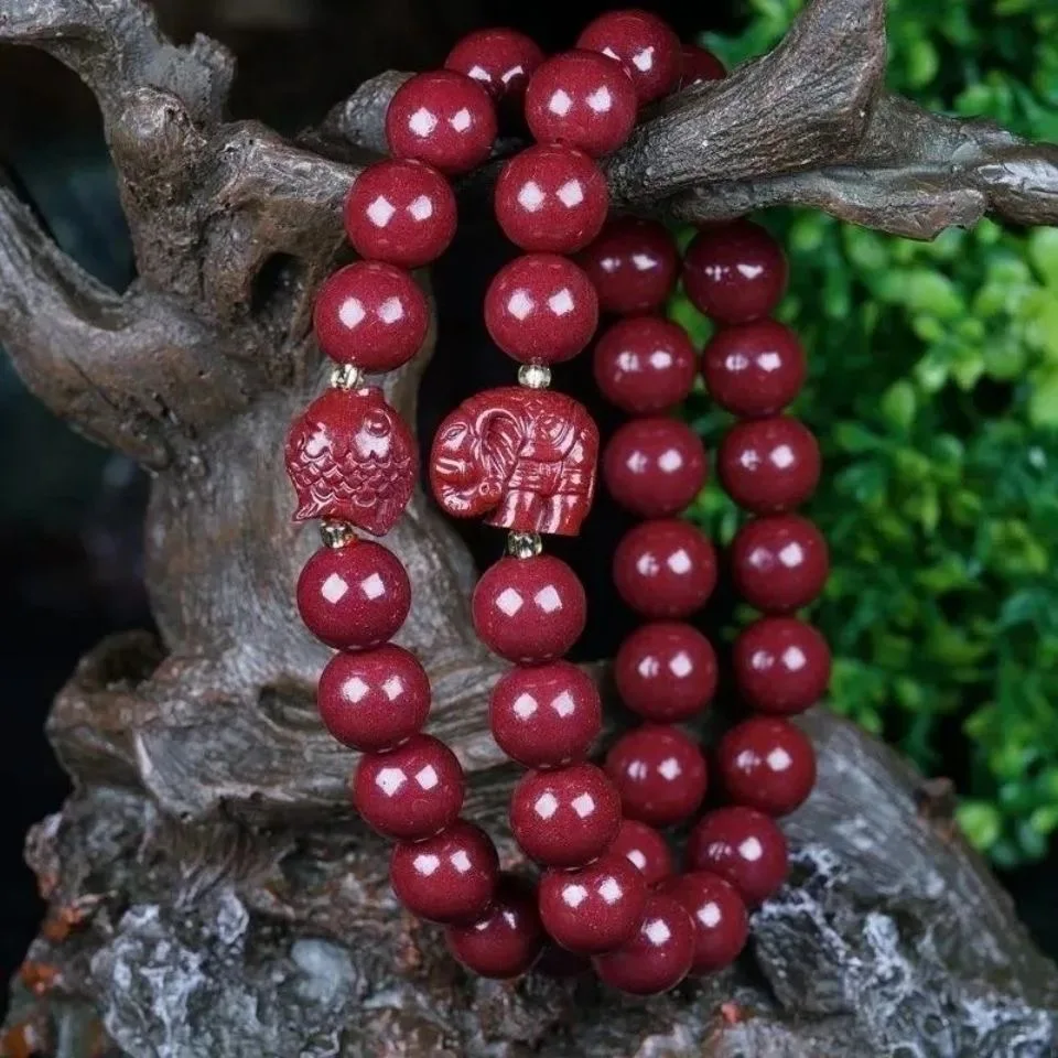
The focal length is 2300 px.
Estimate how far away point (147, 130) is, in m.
0.21
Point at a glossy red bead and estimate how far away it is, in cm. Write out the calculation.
Pixel: (370, 316)
Endpoints: (315, 306), (428, 326)
Size in the image = sqrt((428 - 315)**2 + (326 - 306)**2) = 115 px
Real size ~ 1.0 cm
Distance from the camera = focal length * real size / size in the image = 2300 * 1.0 / 115 = 20.0 cm
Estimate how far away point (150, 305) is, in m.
0.23
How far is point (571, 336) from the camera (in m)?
0.20
